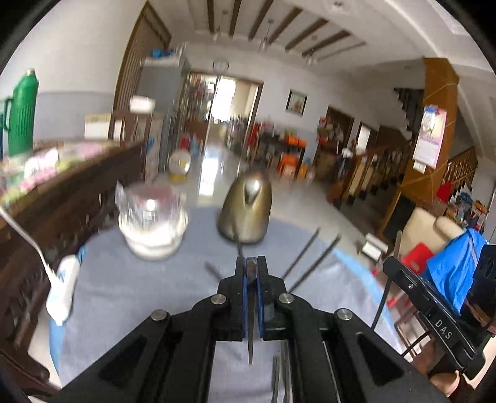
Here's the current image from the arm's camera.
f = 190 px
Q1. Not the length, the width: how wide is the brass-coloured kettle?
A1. 0.138 m.

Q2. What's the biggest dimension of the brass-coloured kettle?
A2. 0.202 m.

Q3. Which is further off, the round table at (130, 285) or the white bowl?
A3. The white bowl.

